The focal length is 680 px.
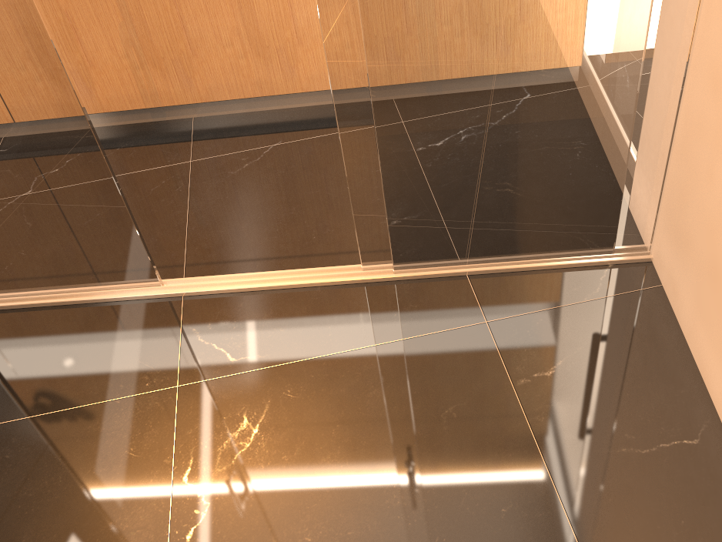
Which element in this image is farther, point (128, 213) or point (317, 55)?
point (317, 55)

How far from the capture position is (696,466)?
5.70 ft

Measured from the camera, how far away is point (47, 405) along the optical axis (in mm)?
2172

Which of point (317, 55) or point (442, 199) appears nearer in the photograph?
point (442, 199)

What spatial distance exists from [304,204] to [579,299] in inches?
45.8

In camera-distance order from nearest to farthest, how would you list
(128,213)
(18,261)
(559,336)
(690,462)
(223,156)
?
(690,462) < (559,336) < (128,213) < (18,261) < (223,156)

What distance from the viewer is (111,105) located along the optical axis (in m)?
3.37

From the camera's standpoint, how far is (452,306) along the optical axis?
2257 mm

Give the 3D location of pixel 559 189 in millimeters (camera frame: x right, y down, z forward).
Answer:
(619, -256, 2120)

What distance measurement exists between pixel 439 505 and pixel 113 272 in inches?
56.2

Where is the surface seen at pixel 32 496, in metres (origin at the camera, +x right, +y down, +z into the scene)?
(-0.92, 0.63, 1.93)

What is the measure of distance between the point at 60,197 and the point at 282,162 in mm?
1050

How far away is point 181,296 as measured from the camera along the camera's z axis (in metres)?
2.47

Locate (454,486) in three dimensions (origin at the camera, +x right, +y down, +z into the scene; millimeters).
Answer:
(244, 563, 1783)

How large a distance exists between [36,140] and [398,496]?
150 cm

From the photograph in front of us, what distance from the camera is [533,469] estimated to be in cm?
179

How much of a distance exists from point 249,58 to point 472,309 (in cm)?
171

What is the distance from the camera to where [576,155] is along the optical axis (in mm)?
2034

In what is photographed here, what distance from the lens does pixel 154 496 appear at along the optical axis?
188 cm

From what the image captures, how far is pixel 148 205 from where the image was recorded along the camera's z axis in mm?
2924

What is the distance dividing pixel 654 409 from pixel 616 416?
109 mm

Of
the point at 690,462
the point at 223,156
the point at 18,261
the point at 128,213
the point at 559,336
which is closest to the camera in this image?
the point at 690,462

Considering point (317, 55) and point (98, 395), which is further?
point (317, 55)
